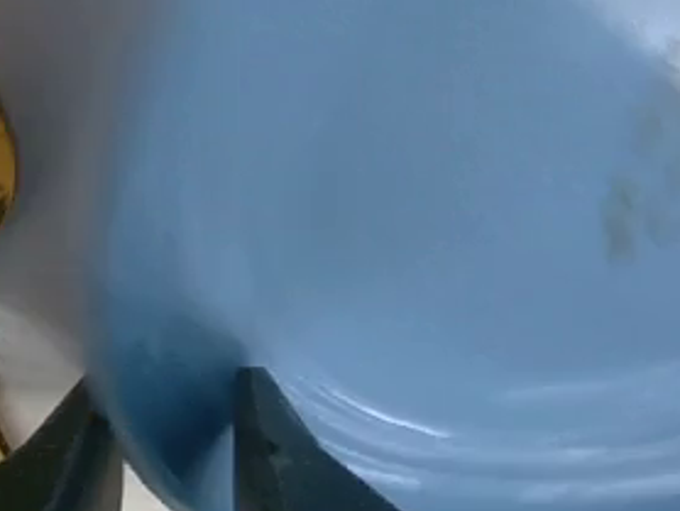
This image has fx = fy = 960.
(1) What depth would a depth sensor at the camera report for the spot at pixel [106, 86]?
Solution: 116 mm
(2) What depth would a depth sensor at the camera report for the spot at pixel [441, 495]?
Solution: 169 mm
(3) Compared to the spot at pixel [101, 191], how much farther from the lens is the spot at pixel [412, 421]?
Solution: 36 mm
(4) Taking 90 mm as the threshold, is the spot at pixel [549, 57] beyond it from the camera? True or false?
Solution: true
